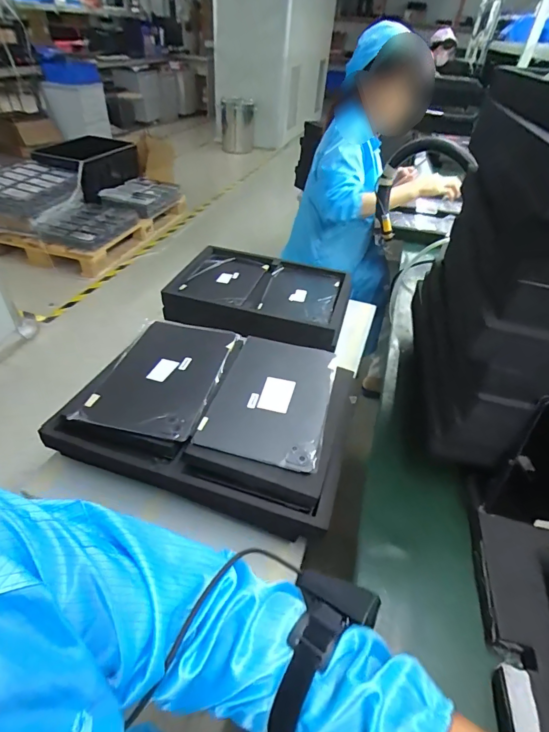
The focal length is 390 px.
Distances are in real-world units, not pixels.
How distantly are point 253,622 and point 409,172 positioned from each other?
1.369 metres

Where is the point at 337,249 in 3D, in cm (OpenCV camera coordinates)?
(20.1, -37.1, 124.9)

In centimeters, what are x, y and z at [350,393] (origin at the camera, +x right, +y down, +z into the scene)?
(12.9, 4.6, 66.6)

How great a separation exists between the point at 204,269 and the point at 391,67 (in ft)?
2.835

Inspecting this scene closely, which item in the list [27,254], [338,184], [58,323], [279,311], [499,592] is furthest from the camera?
[27,254]

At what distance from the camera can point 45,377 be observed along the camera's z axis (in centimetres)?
163.2

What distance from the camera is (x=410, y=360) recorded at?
0.665 meters

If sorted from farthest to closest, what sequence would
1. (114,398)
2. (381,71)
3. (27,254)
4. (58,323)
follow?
1. (27,254)
2. (58,323)
3. (381,71)
4. (114,398)

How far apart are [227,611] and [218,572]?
3.4 centimetres

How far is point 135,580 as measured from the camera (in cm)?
29.0

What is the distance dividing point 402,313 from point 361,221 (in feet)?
1.438

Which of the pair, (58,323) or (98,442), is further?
(58,323)

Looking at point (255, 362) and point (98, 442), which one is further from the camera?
point (255, 362)

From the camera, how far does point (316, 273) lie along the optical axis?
3.488 feet

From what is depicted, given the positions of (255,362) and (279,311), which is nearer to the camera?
(255,362)

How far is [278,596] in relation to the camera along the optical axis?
344 millimetres

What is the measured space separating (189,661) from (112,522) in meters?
0.122

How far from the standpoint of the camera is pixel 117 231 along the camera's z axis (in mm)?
2074

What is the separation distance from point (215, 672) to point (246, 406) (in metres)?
0.329

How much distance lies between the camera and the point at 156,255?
2115 mm

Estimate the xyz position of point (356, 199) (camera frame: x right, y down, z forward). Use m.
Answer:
(0.225, -0.457, 1.080)

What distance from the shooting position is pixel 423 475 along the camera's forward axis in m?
0.528

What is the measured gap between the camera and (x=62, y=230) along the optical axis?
6.318 ft
